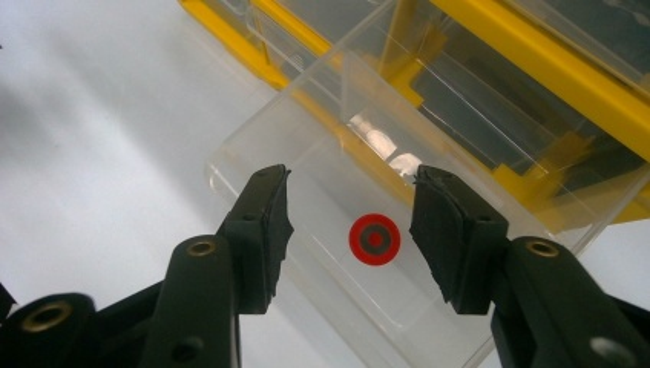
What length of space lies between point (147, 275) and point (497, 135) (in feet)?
1.00

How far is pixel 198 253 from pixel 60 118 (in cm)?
37.3

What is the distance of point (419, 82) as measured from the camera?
0.22m

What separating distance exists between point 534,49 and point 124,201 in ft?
1.11

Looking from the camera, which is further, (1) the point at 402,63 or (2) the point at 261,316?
(2) the point at 261,316

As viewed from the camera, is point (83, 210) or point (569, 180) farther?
point (83, 210)

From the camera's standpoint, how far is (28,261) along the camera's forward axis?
0.30m

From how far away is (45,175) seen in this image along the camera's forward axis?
1.063ft

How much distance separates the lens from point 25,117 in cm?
33.9

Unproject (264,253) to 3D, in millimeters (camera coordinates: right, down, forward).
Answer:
(-14, 17, 79)

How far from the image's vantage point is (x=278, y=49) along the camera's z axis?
250 mm

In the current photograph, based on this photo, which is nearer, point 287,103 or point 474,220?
point 474,220

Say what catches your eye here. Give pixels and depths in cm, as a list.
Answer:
- red disc (374,238): 18.8 cm

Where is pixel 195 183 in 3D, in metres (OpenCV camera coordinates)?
(-0.126, 0.000, 0.324)

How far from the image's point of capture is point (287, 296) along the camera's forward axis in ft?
0.98

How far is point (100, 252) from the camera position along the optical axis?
12.04 inches

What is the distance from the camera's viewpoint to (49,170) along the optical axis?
32.5 cm

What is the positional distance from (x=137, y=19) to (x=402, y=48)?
328 mm
